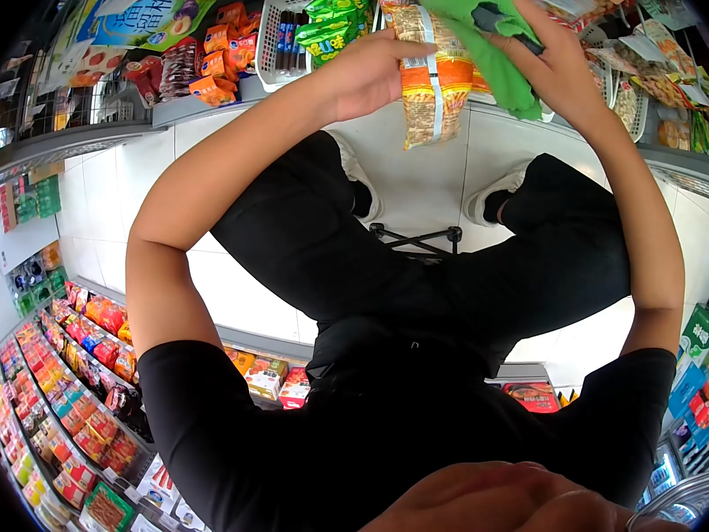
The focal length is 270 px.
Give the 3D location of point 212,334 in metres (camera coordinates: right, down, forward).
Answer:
(-0.138, 0.066, 0.231)

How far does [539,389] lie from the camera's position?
2.362 ft

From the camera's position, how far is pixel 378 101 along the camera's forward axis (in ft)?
0.776

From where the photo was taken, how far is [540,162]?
0.413 meters

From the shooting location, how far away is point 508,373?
831mm

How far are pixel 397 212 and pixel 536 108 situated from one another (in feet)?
1.974

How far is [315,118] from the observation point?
8.79 inches

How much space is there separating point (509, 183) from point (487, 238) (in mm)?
176

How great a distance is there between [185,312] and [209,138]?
0.162m

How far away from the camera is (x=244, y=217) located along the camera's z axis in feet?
0.926

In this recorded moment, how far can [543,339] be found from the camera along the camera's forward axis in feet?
2.862

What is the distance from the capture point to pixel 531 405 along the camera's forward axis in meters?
0.675

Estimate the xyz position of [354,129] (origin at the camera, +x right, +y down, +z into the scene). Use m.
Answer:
(-0.004, -0.367, 0.665)

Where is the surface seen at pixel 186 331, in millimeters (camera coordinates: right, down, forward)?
(-146, 56, 199)

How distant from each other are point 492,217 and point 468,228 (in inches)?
5.47

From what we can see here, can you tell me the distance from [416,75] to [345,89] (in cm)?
9.0

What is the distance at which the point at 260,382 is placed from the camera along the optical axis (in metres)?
0.810
